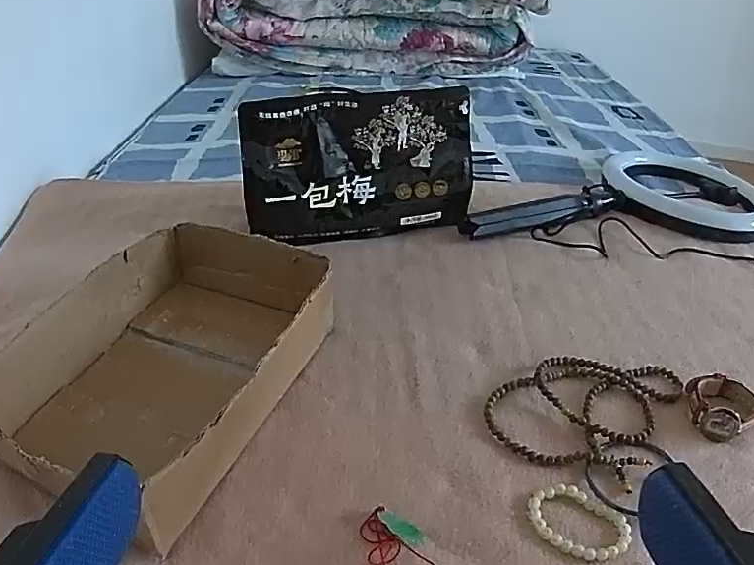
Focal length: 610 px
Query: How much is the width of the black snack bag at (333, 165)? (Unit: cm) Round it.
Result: 15 cm
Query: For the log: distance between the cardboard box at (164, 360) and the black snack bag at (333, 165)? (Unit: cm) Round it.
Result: 26 cm
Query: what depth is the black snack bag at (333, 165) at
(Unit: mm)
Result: 590 mm
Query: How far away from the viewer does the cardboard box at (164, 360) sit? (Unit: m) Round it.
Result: 0.45 m
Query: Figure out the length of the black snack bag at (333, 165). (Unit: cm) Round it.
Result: 23 cm
